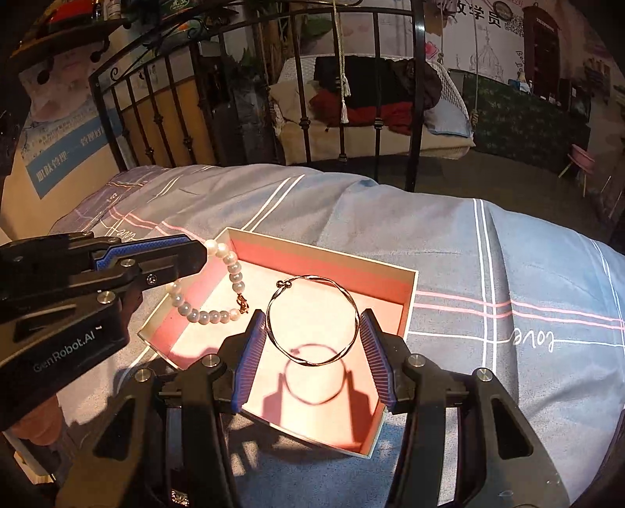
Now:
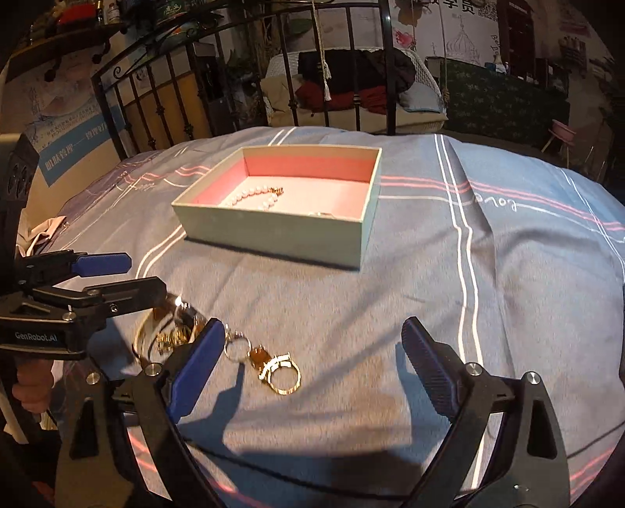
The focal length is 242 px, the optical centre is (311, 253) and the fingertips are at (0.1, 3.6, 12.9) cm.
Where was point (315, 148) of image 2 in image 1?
[328, 253]
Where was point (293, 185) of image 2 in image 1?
[295, 294]
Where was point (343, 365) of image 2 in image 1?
out of view
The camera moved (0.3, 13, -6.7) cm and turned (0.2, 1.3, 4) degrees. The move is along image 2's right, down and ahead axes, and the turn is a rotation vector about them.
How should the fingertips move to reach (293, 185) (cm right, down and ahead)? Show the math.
Same point in image 1: (295, 294)
Lens distortion: small
With the camera's turn undone = (295, 294) rotated by (-0.2, -1.3, -4) degrees = (292, 296)
Disparity in y = 296 - 185 = 111 px
Pixels from centre = 296 - 253 = 43 px
Depth = (focal length * move down - pixels from centre * move ahead) / disparity = (242 * 13 - 43 * (-6.7)) / 111 = (3146 - (-288.1)) / 111 = 3434.1 / 111 = 30.9 cm
Right of the camera: about -2.3 cm
Down from the camera: about -8.9 cm
Offset = (right, down, depth) - fingertips = (-2.3, -8.9, 30.9) - (0.1, 3.6, 12.9) = (-2.4, -12.5, 18.0) cm
Would the fingertips close on that exact spot? no
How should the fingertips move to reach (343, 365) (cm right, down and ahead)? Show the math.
Same point in image 1: out of view, so can't triangulate
Depth by eye: about 13.0 cm
Right of the camera: about 1.9 cm
Down from the camera: about 6.6 cm
Offset = (right, down, depth) - fingertips = (1.9, 6.6, 13.0) - (0.1, 3.6, 12.9) = (1.8, 3.0, 0.1) cm
Would the fingertips close on that exact spot? no
